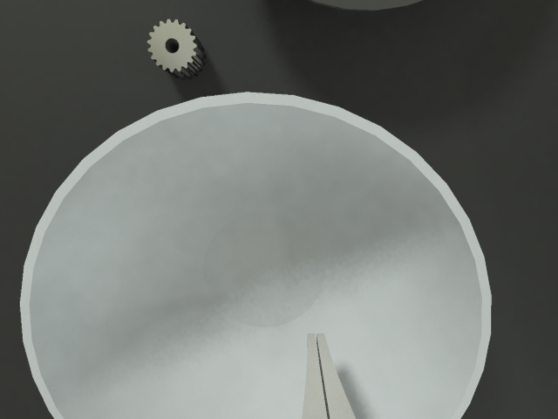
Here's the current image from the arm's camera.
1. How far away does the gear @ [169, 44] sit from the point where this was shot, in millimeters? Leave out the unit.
143
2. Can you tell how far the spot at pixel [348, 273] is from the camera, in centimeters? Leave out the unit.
17.0
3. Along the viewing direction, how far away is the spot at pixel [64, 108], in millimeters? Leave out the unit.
162
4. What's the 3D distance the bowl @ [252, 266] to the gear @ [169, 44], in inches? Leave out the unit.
4.3
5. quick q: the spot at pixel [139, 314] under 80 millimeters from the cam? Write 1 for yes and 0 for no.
0
